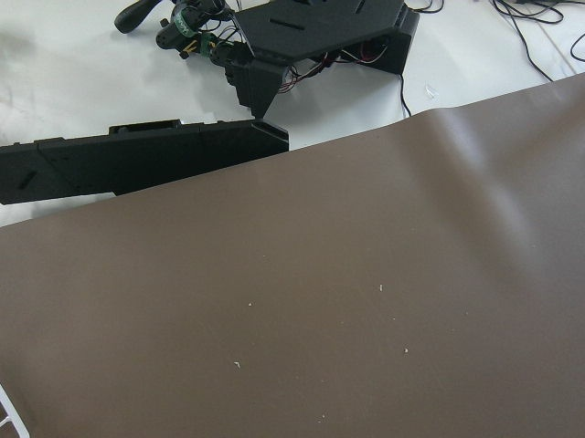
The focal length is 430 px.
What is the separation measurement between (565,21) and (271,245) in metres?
0.756

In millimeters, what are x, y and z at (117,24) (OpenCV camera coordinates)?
(-307, -346, 742)

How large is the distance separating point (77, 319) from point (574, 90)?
27.94 inches

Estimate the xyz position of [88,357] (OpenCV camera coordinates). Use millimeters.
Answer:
(-213, 142, 441)

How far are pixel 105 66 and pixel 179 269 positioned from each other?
45.1cm

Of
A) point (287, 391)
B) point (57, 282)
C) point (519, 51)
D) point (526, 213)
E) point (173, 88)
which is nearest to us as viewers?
point (287, 391)

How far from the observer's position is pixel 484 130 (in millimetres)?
568

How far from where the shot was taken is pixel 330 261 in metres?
0.489

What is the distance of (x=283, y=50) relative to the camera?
58.1cm

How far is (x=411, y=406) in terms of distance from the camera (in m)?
0.430

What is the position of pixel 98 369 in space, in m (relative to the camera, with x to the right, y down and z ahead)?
(-0.200, 0.152, 0.437)

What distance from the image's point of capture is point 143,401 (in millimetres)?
426

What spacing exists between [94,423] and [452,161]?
50.4 cm

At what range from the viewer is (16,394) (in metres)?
0.425

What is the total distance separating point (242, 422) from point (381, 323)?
0.176m

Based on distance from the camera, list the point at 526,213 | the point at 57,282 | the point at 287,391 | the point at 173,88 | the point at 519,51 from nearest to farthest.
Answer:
the point at 287,391
the point at 57,282
the point at 526,213
the point at 173,88
the point at 519,51

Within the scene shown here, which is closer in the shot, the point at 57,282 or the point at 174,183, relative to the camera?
the point at 57,282

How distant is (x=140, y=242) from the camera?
1.620 feet

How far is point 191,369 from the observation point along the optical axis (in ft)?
1.441

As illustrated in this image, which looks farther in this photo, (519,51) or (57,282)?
(519,51)

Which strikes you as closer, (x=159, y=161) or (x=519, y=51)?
(x=159, y=161)

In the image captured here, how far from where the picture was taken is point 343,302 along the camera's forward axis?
471 millimetres

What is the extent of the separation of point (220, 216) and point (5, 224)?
34.2cm
